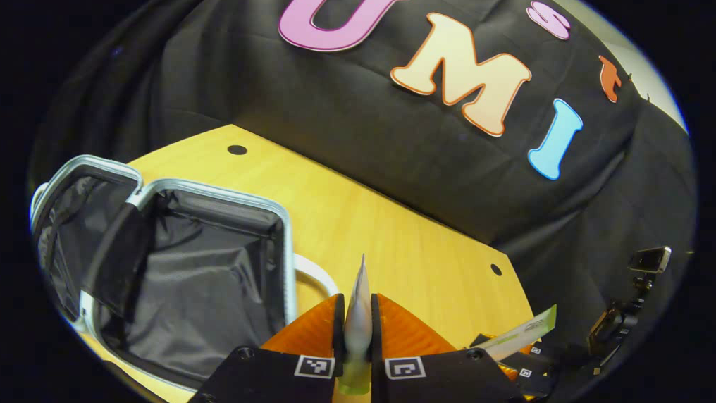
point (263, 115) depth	56.1 centimeters
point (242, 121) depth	58.4 centimeters
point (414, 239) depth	52.6 centimeters
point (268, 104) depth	54.1 centimeters
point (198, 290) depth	20.4 centimeters
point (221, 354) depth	15.6 centimeters
